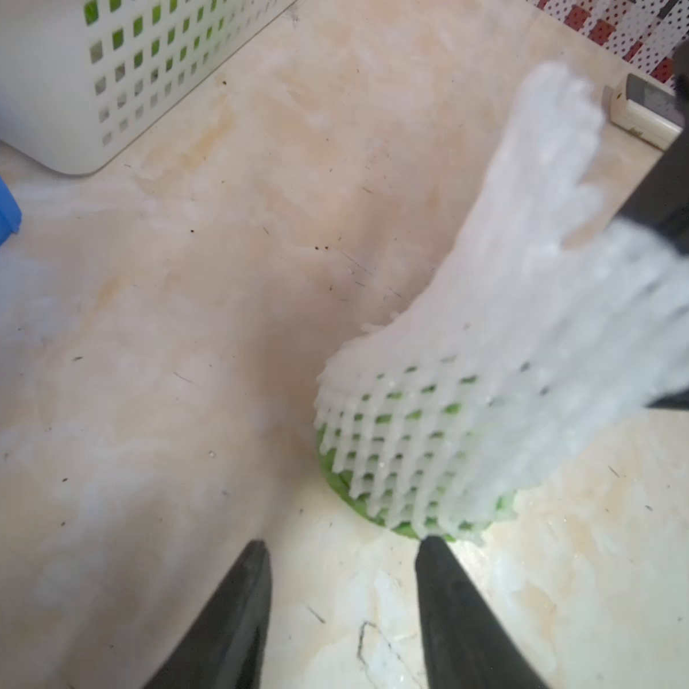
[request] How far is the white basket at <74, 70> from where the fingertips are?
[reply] 6.8 inches
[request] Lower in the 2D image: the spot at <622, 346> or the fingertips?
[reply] the fingertips
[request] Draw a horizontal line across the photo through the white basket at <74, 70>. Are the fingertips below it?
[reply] yes
